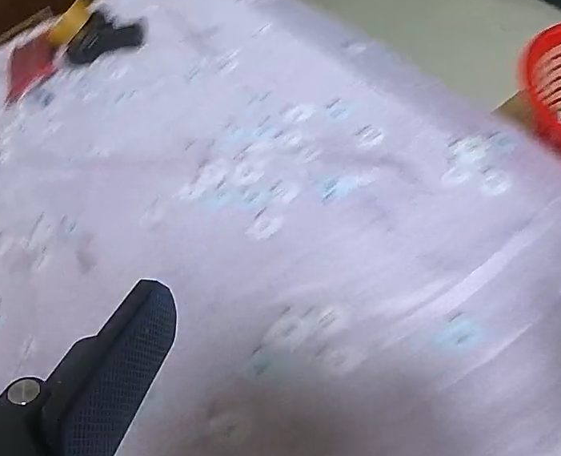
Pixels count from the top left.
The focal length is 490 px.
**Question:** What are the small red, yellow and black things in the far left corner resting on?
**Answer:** They are resting on the pale, flower-patterned cloth.

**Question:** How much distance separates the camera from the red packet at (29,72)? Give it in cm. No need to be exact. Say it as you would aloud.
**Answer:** Fifty-seven centimetres

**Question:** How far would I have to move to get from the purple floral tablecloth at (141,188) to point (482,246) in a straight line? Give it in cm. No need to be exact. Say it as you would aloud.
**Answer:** Twenty-seven centimetres

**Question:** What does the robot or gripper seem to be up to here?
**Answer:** Moving over a cloth-covered surface, perhaps to pick something up

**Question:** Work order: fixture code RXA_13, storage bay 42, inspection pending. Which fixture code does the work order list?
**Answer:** RXA_13

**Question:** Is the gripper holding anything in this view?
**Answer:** No, not that can be seen.

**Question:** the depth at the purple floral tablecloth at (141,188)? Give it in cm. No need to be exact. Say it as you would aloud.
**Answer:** Forty centimetres

